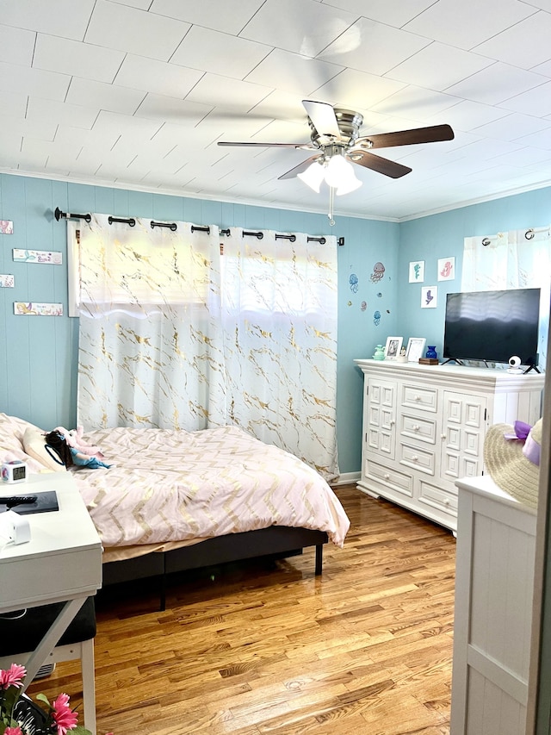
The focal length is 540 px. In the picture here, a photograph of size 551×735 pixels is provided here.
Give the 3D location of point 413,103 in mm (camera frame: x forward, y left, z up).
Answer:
(2514, -643, 1227)

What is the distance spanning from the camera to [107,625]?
2686 millimetres

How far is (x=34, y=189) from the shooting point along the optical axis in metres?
3.86

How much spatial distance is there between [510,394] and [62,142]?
3193 mm

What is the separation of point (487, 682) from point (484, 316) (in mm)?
3007

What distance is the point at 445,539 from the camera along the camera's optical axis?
12.5 feet

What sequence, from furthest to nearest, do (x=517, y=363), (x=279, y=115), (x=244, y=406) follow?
1. (x=244, y=406)
2. (x=517, y=363)
3. (x=279, y=115)

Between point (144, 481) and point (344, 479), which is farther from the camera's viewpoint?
point (344, 479)

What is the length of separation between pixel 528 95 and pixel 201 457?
2.60 m

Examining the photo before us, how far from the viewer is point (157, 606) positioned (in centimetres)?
288

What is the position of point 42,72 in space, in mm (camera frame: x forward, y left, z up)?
(2238, 966, 1221)

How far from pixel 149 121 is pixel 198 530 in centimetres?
213

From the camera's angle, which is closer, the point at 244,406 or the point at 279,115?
the point at 279,115

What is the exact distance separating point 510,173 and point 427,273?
1317mm

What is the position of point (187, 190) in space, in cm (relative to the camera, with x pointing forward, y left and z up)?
(430, 70, 140)

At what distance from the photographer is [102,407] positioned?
409 cm

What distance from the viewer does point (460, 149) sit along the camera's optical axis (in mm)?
3145

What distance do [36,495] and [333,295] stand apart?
11.3 ft

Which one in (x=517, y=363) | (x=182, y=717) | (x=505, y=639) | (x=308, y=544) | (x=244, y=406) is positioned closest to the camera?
(x=505, y=639)

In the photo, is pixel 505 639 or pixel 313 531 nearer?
pixel 505 639

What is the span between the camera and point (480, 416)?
143 inches

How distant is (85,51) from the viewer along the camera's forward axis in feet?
6.72

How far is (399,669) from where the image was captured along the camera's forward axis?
2.35 m
